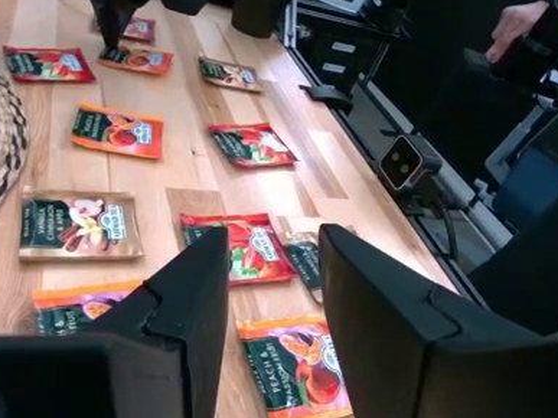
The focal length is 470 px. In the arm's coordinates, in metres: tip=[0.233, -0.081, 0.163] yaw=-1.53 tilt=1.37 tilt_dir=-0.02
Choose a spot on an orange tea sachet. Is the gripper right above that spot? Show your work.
Orange tea sachet: pixel (111, 131)
Spot straight below the gripper: below the picture
Offset right in the picture: about -0.076 m
Offset up in the picture: about 0.272 m
Picture right, in the arm's axes = (cos(yaw), sin(yaw)) = (cos(-1.53), sin(-1.53)) = (0.041, -0.999)
Picture up, in the arm's axes = (-sin(yaw), cos(yaw)) = (0.999, 0.041)
Move = offset right * picture right + offset up * picture up = -0.076 * (0.041, -0.999) + 0.272 * (0.999, 0.041) = (0.269, 0.087) m
Goal = tip + move = (0.233, -0.081) + (0.269, 0.087) = (0.502, 0.006) m
Length of the move = sqrt(0.269^2 + 0.087^2) = 0.283 m
Lined up (within 0.02 m)? 0.283 >= 0.02, so no
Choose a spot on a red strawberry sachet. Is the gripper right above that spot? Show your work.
Red strawberry sachet: pixel (258, 263)
Spot straight below the gripper: below the picture
Offset right in the picture: about 0.057 m
Offset up in the picture: about 0.166 m
Picture right, in the arm's axes = (cos(yaw), sin(yaw)) = (cos(-1.53), sin(-1.53)) = (0.041, -0.999)
Picture up, in the arm's axes = (-sin(yaw), cos(yaw)) = (0.999, 0.041)
Move = offset right * picture right + offset up * picture up = 0.057 * (0.041, -0.999) + 0.166 * (0.999, 0.041) = (0.168, -0.050) m
Goal = tip + move = (0.233, -0.081) + (0.168, -0.050) = (0.401, -0.131) m
Length of the move = sqrt(0.168^2 + (-0.050)^2) = 0.175 m
Lined up (within 0.02 m)? 0.175 >= 0.02, so no
